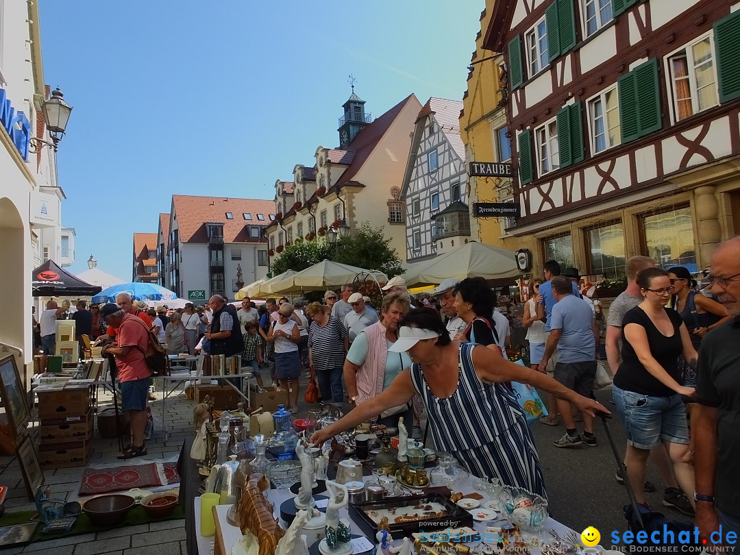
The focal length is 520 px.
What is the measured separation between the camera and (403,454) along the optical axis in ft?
9.62

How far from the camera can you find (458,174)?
2339 cm

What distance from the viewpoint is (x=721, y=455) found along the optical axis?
2.09 meters

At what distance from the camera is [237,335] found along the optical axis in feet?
29.7

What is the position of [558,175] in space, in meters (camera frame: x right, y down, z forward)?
(5.04, -2.75, 14.02)

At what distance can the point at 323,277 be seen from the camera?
13.6 metres

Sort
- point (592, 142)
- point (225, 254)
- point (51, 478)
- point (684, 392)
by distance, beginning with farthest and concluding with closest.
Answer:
point (225, 254) > point (592, 142) > point (51, 478) > point (684, 392)

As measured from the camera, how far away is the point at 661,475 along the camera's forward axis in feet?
13.6

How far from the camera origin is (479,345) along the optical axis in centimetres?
275

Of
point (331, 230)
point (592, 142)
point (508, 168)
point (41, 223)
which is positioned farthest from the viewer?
point (331, 230)

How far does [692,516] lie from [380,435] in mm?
2492

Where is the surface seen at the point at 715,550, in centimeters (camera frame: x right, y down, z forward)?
(129, 102, 196)

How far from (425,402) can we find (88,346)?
12.7 m

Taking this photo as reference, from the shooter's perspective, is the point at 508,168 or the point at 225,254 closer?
the point at 508,168

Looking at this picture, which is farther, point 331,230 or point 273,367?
point 331,230

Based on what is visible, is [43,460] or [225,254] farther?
[225,254]

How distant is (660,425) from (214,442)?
2976mm

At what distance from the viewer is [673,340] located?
3.64m

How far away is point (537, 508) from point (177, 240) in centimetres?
6322

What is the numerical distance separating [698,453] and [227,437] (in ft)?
7.86

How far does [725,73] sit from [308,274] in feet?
32.5

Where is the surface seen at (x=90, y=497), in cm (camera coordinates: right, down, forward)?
(-269, 211, 503)

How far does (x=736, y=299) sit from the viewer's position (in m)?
2.01
